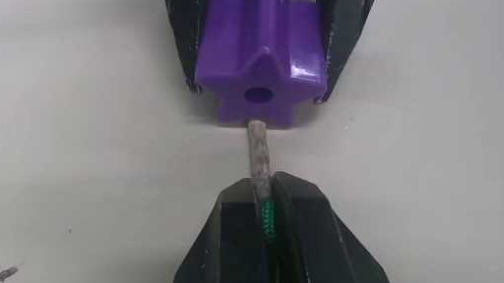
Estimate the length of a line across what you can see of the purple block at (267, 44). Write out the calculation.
Physical span ≈ 2.9 cm
Endpoints: (202, 39), (323, 50)
Span in pixels = √((323 - 202)² + (50 - 39)²) = 121 px
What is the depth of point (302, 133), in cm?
10.8
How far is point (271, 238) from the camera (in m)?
0.084
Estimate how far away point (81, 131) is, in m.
0.113
